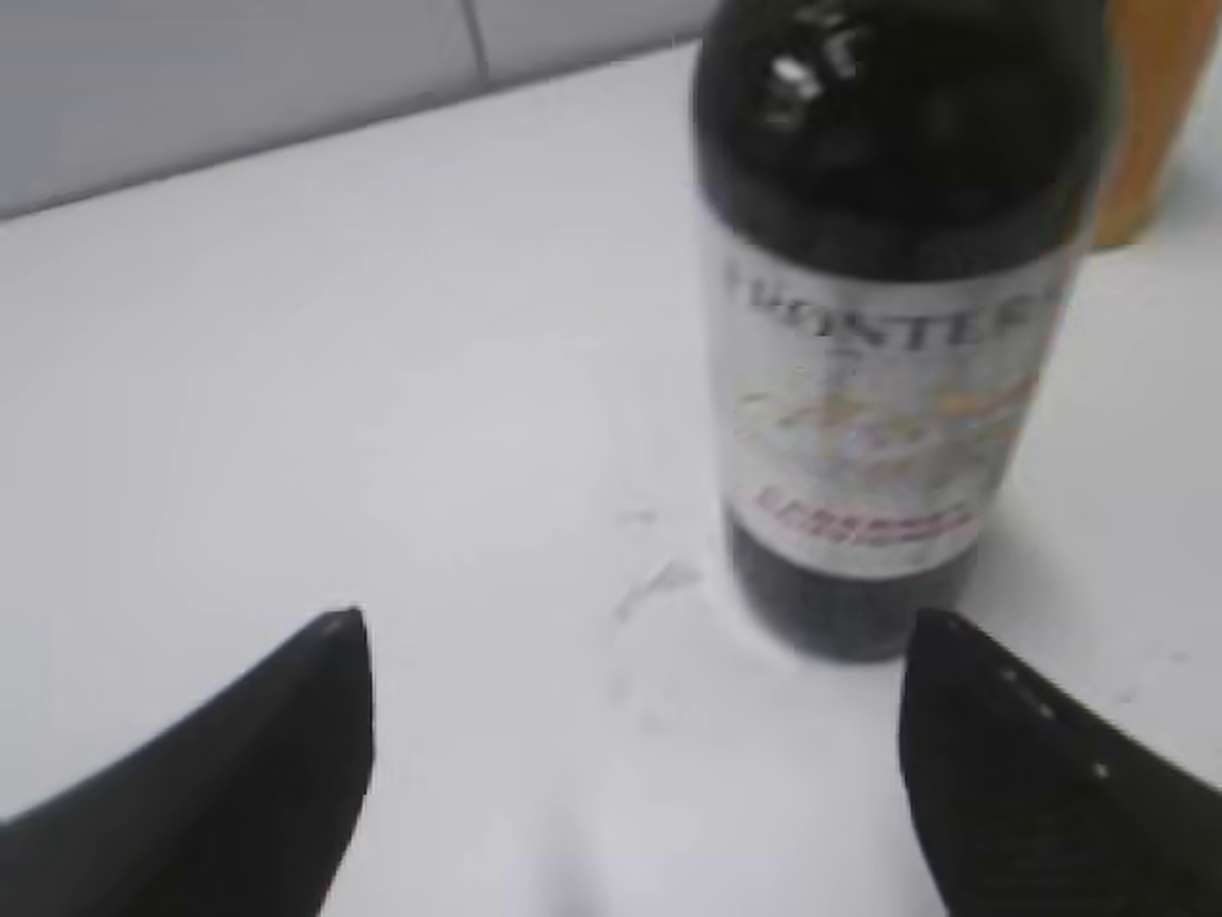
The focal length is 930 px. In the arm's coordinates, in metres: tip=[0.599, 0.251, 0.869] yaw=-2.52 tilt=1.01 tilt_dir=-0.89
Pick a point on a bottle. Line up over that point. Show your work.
Bottle: pixel (902, 151)
Where the gripper would land: (677, 882)
Error right in the image: about 0.038 m
Error up in the image: about 0.055 m
Image right, in the arm's axes = (cos(yaw), sin(yaw)) = (cos(-2.52), sin(-2.52)) = (-0.813, -0.582)
Image up, in the arm's axes = (-sin(yaw), cos(yaw)) = (0.582, -0.813)
Move = error right * image right + error up * image up = 0.038 * (-0.813, -0.582) + 0.055 * (0.582, -0.813) = (0.001, -0.067) m
New position = tip + move = (0.599, 0.251) + (0.001, -0.067) = (0.600, 0.184) m
Length of the move = sqrt(0.001^2 + (-0.067)^2) = 0.067 m
Lined up to begin with (within 0.02 m)? 0.067 >= 0.02, so no
